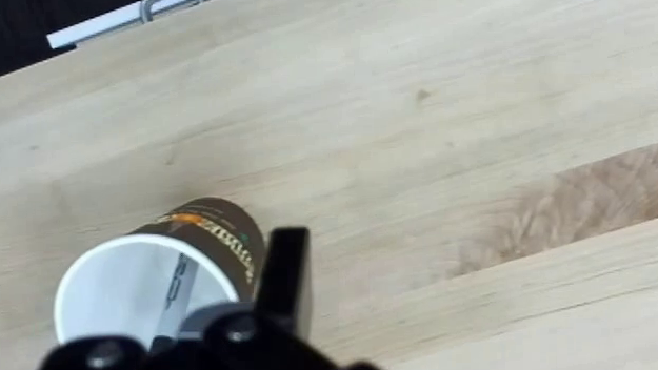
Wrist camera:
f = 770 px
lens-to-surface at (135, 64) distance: 17 inches
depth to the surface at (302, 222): 18 inches
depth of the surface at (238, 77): 17 inches
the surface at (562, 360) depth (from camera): 18 inches
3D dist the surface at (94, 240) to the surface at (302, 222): 5 inches
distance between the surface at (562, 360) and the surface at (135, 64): 12 inches
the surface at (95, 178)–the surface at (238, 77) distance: 4 inches
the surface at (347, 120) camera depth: 17 inches
